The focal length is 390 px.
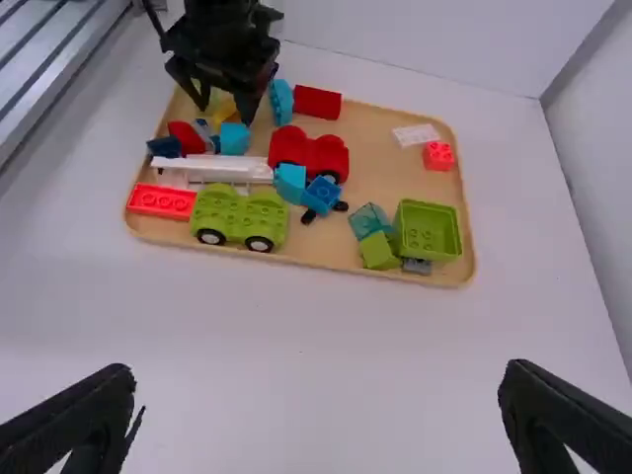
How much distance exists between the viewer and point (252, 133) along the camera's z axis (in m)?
0.488

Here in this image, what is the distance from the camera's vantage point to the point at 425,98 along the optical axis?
599 mm

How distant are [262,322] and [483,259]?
0.874ft

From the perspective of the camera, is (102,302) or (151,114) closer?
(102,302)

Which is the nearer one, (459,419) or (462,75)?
(459,419)

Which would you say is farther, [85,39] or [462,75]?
[462,75]

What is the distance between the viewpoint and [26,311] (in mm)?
331

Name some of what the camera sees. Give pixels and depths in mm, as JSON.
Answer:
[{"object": "tan shallow tray", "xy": [365, 168], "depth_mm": 489}]

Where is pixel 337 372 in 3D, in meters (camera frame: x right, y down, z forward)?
(0.018, 0.119, 0.351)

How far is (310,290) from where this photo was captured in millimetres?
390

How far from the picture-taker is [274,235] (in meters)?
0.383

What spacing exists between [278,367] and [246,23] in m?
0.315

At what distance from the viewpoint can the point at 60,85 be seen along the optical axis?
0.441 metres

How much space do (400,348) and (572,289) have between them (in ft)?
0.779

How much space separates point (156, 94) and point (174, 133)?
115 millimetres

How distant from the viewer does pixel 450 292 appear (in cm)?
41.8

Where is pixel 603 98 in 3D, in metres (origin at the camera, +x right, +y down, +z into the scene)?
(0.410, -0.205, 0.548)

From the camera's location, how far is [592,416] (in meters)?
0.065
